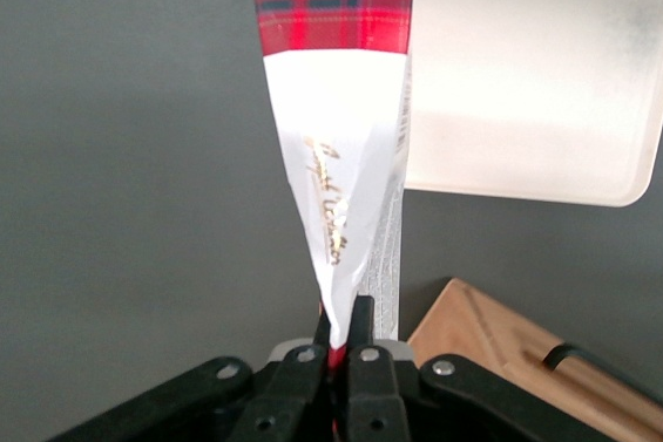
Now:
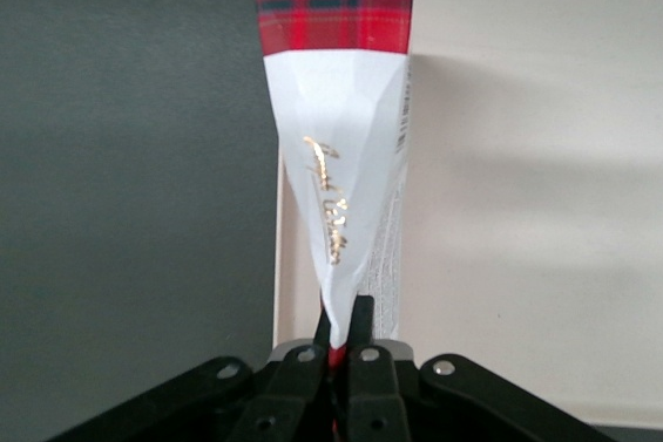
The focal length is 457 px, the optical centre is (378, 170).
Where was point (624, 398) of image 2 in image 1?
[509, 188]
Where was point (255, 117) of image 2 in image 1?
hidden
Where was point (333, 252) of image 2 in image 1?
moved
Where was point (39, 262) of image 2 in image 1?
[186, 105]
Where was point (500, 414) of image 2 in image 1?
on the gripper
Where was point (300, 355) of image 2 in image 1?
on the gripper
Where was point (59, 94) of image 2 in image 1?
[203, 7]
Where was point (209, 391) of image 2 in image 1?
on the gripper
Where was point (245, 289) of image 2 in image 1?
hidden
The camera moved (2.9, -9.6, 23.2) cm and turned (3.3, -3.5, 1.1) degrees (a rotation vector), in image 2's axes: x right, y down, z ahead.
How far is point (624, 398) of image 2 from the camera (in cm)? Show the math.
In image 1: (509, 188)
Lens distortion: small
With the camera's turn undone = (509, 188) rotated by (-3.3, 3.5, -1.1) degrees = (541, 212)
Shift in y = 212 - 398 = -186 px
Pixels from centre = 212 - 170 = 42 px
Depth = (focal length * move down - pixels from centre * move ahead) / shift = (457 * (-9.6) - 42 * 23.2) / (-186) = (-4387.2 - 974.4) / (-186) = -5361.6 / (-186) = 28.8 cm
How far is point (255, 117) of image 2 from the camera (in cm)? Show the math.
In image 1: hidden, so can't triangulate
Depth by eye: about 26.4 cm
